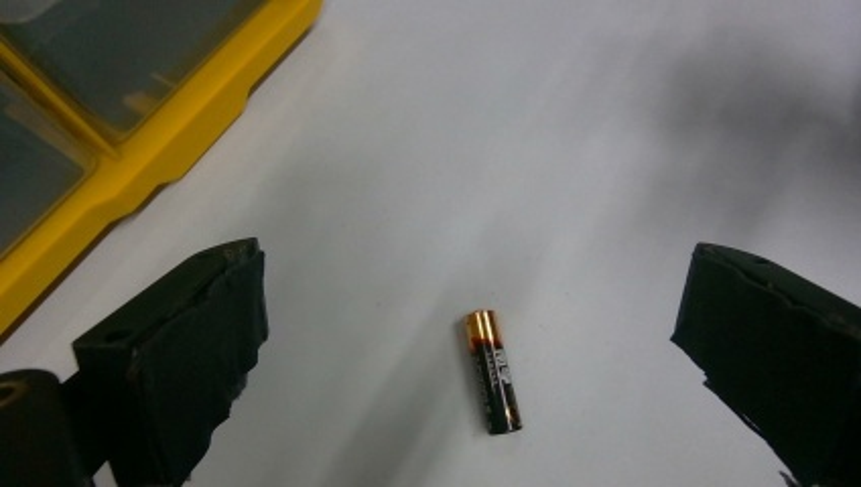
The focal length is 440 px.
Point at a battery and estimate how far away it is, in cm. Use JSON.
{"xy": [492, 370], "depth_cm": 17.4}
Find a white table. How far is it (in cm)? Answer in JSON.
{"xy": [569, 122], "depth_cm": 24.0}
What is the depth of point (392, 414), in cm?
17.9
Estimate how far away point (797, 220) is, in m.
0.228
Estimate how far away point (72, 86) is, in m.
0.154
